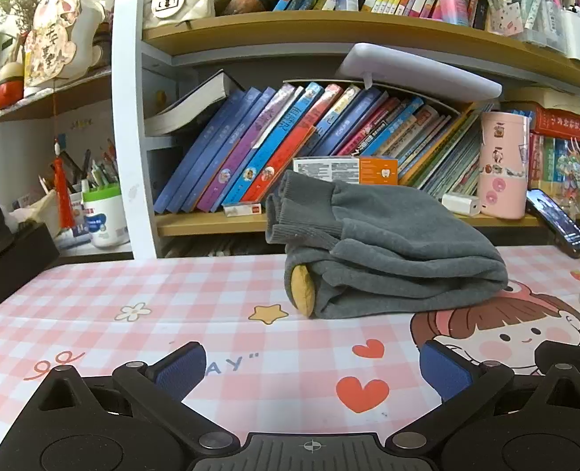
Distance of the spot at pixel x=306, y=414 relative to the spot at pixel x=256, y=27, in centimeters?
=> About 45.5 cm
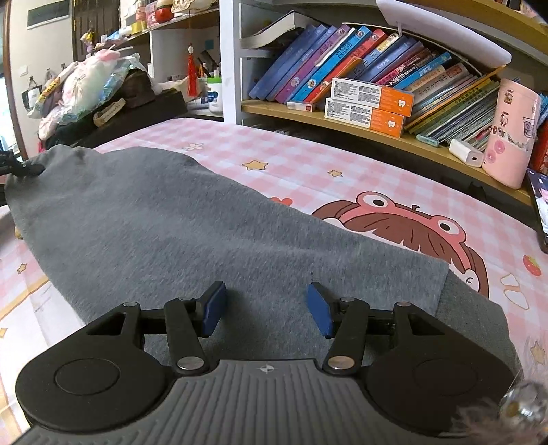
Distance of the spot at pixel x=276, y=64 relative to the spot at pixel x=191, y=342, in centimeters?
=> About 57.9 cm
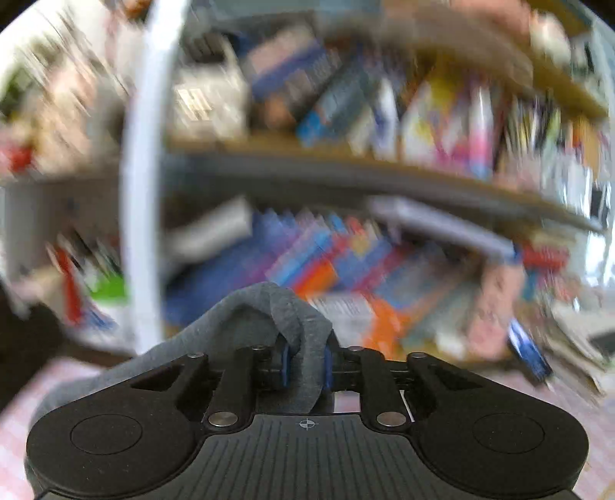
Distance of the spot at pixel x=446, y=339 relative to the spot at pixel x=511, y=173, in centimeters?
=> About 32.1 cm
